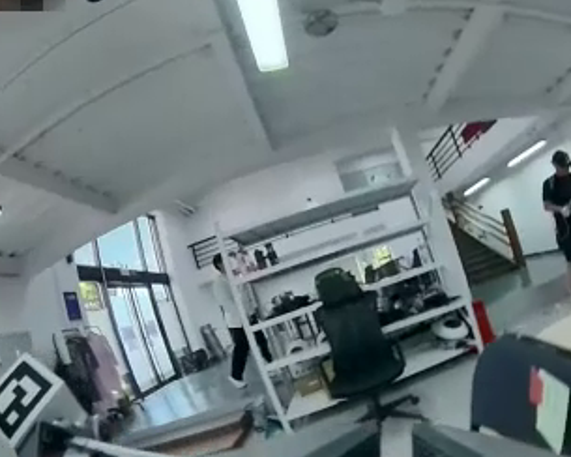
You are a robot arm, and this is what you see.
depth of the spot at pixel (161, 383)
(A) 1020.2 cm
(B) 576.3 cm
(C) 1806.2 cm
(B) 576.3 cm
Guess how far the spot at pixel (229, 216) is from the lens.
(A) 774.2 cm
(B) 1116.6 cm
(A) 774.2 cm
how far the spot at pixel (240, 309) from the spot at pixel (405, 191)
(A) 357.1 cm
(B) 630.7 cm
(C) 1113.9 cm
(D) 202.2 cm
(D) 202.2 cm
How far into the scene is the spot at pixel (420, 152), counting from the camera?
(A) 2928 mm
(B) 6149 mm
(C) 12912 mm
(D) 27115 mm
(A) 2928 mm
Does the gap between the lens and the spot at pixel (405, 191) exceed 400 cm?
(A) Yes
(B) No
(B) No
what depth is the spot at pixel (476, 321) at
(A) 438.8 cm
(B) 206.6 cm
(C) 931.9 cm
(B) 206.6 cm
